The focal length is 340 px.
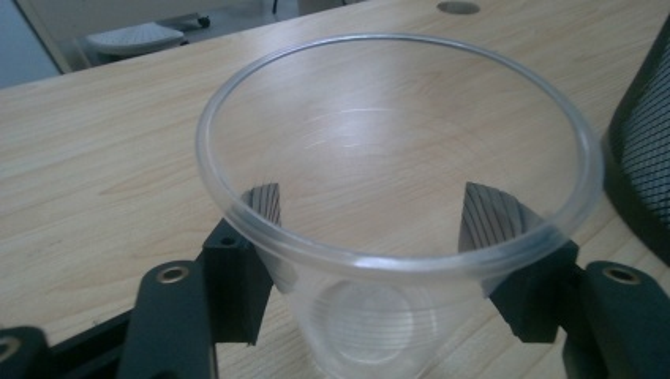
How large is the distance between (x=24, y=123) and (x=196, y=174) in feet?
0.512

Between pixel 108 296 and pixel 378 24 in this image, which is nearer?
pixel 108 296

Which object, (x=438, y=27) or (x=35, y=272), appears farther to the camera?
(x=438, y=27)

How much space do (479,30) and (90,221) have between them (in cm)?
37.4

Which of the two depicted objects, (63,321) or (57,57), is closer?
(63,321)

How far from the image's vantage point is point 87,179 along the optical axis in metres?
0.206

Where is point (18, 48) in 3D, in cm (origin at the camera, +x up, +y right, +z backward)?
(43.2, -96.5, -103.9)

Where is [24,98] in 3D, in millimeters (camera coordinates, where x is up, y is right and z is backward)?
(74, -251, -275)

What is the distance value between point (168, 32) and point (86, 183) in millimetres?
1784

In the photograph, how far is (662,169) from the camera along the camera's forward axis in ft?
0.488

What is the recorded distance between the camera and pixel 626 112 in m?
0.177

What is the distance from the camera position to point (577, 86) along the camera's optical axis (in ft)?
0.883

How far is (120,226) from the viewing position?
18.0 centimetres

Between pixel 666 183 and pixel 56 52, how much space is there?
1490 mm

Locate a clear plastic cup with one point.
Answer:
(395, 229)

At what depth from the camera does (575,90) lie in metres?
0.264

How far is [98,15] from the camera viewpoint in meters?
1.120

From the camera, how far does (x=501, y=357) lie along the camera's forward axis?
0.426 ft
